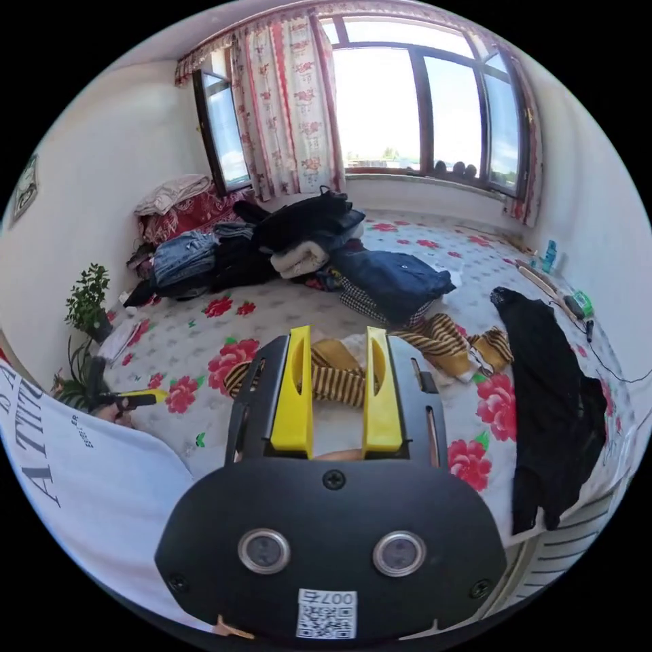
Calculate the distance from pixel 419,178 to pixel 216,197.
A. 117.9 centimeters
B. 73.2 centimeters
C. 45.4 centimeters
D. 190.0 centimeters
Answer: D
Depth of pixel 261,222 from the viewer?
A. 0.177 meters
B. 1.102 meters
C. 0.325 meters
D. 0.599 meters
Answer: D
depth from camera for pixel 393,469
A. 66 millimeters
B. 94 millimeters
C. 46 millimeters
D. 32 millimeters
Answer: C
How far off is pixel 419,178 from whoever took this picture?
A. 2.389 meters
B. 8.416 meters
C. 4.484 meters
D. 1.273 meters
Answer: D
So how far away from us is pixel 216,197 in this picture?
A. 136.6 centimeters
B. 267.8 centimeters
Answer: A
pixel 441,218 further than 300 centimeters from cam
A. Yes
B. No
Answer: B
